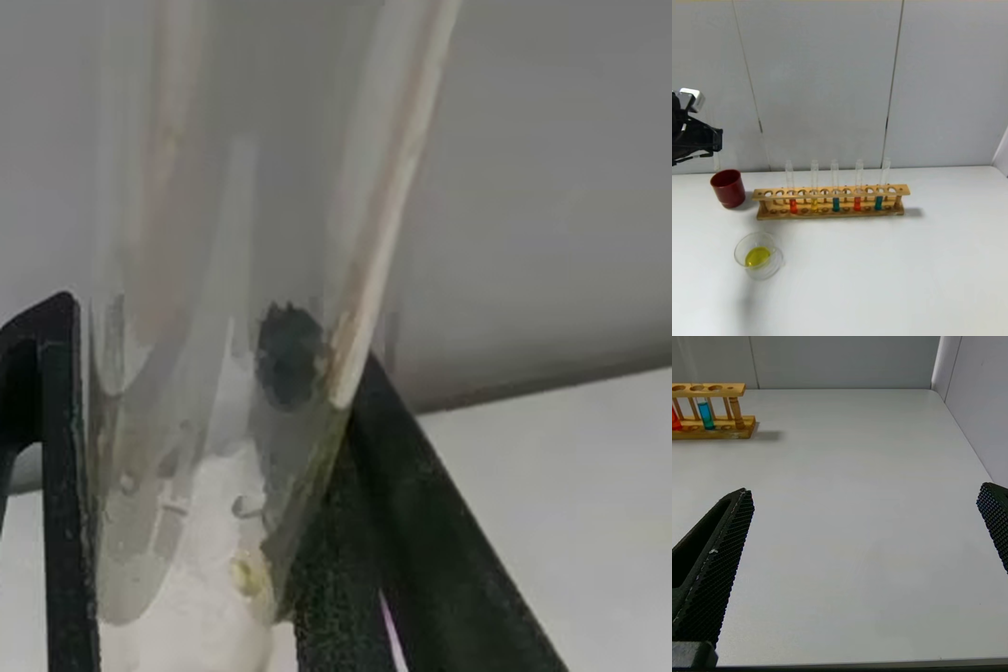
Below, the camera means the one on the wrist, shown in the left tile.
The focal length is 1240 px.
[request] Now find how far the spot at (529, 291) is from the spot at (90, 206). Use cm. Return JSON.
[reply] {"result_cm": 13.5}
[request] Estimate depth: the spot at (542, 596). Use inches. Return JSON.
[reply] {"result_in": 14.1}
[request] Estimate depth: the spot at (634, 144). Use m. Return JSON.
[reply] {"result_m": 0.320}
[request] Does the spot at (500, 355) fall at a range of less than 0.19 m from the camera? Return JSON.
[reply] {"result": false}
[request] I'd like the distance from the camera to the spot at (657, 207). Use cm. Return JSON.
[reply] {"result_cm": 34.4}
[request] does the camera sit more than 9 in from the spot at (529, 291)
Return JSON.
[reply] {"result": true}
